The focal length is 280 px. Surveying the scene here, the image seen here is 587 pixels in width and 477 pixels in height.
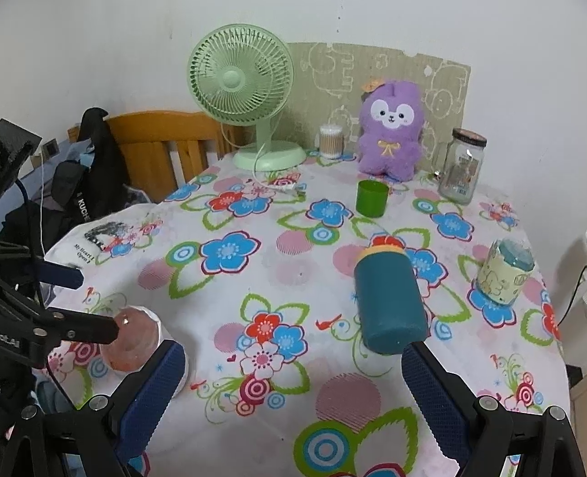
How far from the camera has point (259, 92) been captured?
0.468 m

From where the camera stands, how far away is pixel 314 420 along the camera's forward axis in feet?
0.659

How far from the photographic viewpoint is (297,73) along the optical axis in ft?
1.984

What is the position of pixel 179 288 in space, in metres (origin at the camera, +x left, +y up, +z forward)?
(0.144, -0.062, 0.329)

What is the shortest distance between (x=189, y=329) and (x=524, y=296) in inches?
17.69

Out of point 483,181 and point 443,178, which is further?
point 483,181

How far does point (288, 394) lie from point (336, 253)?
0.203 m

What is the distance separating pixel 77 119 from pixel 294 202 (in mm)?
1233

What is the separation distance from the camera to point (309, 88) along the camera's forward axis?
0.619 metres

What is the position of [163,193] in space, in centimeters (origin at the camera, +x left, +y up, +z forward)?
(48.7, 17.9, 97.2)

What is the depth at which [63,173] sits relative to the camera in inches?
30.63

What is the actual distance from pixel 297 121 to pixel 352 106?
149 millimetres

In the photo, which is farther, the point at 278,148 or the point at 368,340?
the point at 278,148

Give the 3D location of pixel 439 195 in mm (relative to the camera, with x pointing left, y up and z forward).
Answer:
(-298, 93, 516)

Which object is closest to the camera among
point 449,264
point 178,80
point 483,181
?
point 449,264

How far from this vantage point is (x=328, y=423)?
0.652 feet

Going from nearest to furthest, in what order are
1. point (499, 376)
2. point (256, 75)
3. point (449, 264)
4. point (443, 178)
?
point (499, 376), point (449, 264), point (256, 75), point (443, 178)

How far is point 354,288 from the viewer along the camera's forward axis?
0.323 metres

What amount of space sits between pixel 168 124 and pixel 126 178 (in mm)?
355

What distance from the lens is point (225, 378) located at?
235mm

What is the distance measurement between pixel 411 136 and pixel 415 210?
0.562ft

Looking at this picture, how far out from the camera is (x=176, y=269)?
35.8 cm

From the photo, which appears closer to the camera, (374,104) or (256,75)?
(256,75)
